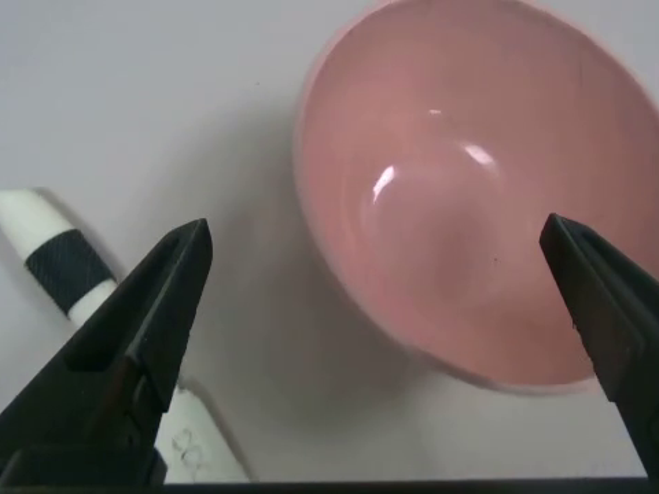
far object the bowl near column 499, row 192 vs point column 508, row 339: the bowl near column 499, row 192
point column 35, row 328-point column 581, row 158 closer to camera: point column 35, row 328
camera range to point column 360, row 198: 20.0 centimeters
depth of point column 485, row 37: 17.7 centimeters
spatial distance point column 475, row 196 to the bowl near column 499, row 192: 1.4 centimeters
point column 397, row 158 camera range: 21.0 centimeters
